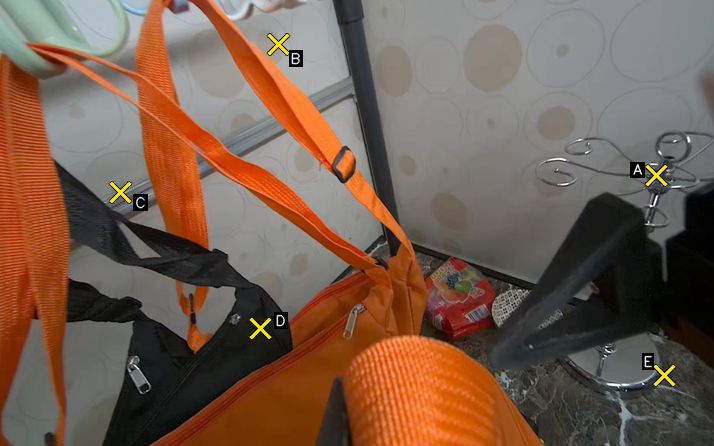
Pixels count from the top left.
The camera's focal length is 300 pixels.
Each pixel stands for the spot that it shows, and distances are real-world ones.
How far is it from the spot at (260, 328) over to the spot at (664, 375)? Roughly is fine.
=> Around 24 inches, point to point.
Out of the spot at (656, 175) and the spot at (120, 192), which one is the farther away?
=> The spot at (120, 192), I'd say.
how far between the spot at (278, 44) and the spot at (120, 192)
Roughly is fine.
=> roughly 15 inches
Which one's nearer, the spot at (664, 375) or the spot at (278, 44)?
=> Looks like the spot at (664, 375).
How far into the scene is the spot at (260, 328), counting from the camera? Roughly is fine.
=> It's roughly 13 inches from the lens.
